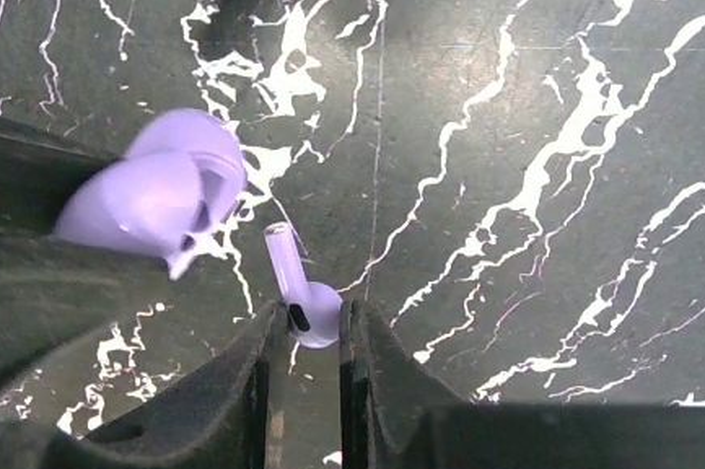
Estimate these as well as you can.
Q: need width of the lilac earbud at [163, 199]
Use millimetres. A rough figure will do. Answer in a sentence.
A: My estimate is 25 millimeters.
Q: Estimate the camera's range to the lilac earbud at [163, 199]. Use millimetres. A rough figure will do. Tell me briefly.
A: 128 millimeters from the camera.
